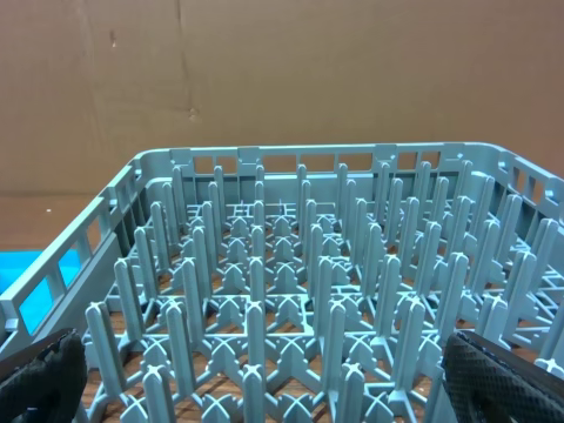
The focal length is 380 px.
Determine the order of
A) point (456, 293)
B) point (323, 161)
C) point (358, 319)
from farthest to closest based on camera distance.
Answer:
point (323, 161)
point (358, 319)
point (456, 293)

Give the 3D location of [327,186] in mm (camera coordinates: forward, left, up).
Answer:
(541, -63, 36)

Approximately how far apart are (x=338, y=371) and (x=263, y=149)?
1.093 feet

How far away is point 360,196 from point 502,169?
190 mm

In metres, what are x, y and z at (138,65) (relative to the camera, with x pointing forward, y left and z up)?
(0.551, 0.213, 0.216)

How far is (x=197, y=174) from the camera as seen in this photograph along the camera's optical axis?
0.530 m

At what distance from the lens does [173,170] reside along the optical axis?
0.516m

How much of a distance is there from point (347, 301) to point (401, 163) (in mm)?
290

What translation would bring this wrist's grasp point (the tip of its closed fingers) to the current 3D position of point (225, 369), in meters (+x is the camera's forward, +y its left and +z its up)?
(0.212, 0.042, -0.093)

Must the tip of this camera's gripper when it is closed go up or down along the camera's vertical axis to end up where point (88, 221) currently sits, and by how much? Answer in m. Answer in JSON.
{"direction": "up", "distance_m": 0.025}

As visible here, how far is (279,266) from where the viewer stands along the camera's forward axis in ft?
1.395

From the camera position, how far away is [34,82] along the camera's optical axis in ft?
1.842

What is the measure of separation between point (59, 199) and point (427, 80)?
61.8 cm

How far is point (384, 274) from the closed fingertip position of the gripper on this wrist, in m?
0.231

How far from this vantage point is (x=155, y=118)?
58.5 cm

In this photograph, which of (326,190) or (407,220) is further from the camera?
(326,190)

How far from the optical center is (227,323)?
34.7 cm

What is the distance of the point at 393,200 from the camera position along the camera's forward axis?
1.698ft

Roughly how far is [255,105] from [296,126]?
0.234 ft

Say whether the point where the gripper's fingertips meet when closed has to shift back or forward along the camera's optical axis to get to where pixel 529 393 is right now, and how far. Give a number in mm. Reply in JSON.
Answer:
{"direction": "back", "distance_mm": 27}

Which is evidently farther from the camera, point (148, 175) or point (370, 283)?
point (148, 175)

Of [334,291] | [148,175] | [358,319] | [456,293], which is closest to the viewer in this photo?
[456,293]

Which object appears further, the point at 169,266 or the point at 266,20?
the point at 266,20

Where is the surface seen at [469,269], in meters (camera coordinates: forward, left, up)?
(0.426, -0.205, -0.064)

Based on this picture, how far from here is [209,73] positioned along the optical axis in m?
0.558

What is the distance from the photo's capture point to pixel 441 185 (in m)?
0.534

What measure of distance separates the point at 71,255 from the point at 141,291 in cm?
12.8
